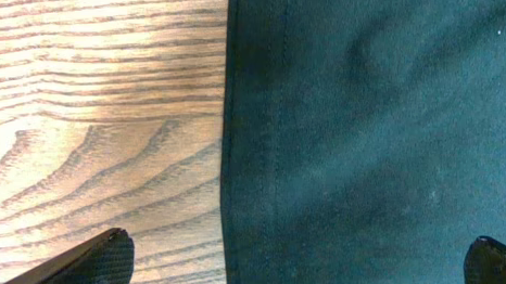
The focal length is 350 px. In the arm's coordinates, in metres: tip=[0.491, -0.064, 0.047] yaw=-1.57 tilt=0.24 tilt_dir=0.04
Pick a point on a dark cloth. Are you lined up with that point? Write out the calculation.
Dark cloth: pixel (437, 117)
Going straight down, the gripper lands at: (300, 178)
Offset right in the image ≈ 0.054 m
Offset up in the image ≈ 0.027 m
Image right, in the arm's axes = (cos(yaw), sin(yaw)) = (cos(-1.57), sin(-1.57)) = (0.001, -1.000)
Image up, in the arm's axes = (-sin(yaw), cos(yaw)) = (1.000, 0.001)
Move = offset right × image right + offset up × image up = 0.054 × (0.001, -1.000) + 0.027 × (1.000, 0.001) = (0.027, -0.054) m
Goal = tip + move = (0.491, -0.064) + (0.027, -0.054) = (0.518, -0.118) m
Distance to move = √(0.027² + (-0.054)²) = 0.060 m
Lined up (within 0.02 m)? 0.060 ≥ 0.02, so no
